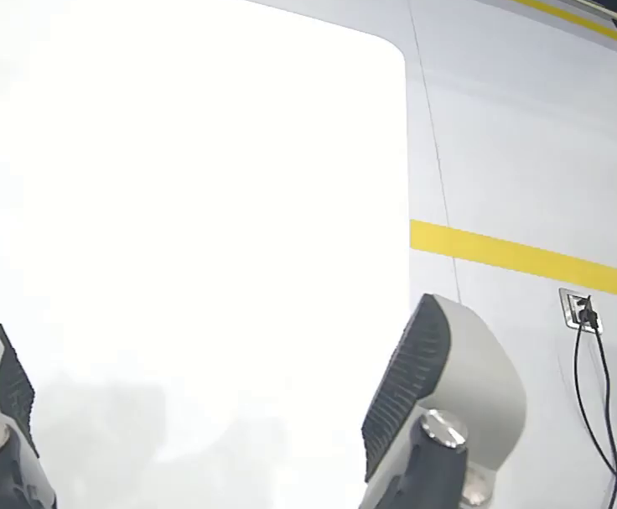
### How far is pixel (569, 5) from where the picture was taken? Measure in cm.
227.2 cm

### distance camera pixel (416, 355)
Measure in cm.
9.7 cm

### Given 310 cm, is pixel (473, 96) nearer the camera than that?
yes

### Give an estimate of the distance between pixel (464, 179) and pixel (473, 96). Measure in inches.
17.0 in

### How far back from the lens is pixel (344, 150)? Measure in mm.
349 mm

